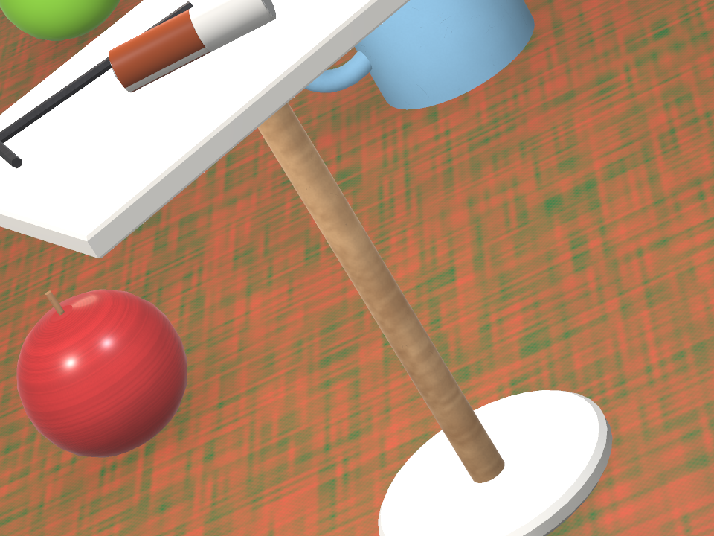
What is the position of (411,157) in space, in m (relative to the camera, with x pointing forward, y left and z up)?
(1.161, -0.023, 0.047)

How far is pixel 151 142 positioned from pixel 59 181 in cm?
3.2

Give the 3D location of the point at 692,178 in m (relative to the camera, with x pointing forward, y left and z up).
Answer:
(1.027, -0.125, 0.033)

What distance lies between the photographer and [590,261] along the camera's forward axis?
1.014m

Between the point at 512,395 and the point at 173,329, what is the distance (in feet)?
0.561

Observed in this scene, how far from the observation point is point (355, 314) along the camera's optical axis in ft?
3.515

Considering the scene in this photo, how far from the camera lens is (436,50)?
3.862 ft

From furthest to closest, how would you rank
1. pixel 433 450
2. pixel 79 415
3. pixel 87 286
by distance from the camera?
pixel 87 286 → pixel 79 415 → pixel 433 450

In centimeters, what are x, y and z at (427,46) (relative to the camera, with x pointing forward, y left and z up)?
(117.6, -3.0, 9.5)

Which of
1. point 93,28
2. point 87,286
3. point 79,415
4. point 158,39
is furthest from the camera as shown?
point 93,28

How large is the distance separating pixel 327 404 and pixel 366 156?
0.619 feet

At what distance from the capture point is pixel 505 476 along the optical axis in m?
0.909

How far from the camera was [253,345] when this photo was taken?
3.588ft

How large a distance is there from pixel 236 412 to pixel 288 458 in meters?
0.055

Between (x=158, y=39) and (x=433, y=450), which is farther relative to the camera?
(x=433, y=450)

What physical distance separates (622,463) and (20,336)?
15.50 inches

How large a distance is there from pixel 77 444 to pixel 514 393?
0.604 feet

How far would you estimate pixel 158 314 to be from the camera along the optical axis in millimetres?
1059

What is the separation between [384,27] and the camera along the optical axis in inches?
46.29

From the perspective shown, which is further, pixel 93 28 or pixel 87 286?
pixel 93 28

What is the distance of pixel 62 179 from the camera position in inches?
31.46

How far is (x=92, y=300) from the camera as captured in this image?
105.4cm
